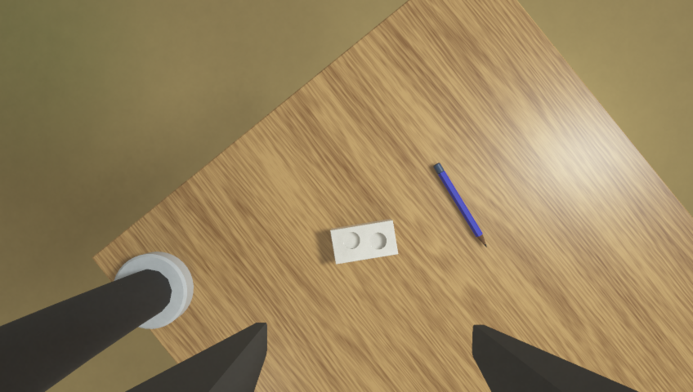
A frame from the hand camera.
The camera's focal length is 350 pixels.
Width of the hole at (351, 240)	2.0 cm
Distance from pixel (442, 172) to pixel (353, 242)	13.6 cm
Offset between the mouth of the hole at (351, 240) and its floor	0.5 cm
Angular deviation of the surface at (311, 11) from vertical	90 deg
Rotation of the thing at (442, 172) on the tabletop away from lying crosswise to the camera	59 deg
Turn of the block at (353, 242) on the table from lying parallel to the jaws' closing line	10 deg
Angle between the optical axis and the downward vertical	1 deg
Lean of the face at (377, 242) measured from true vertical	90 deg
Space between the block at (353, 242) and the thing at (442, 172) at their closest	7.7 cm
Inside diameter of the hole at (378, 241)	2.0 cm
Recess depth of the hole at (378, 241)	0.7 cm
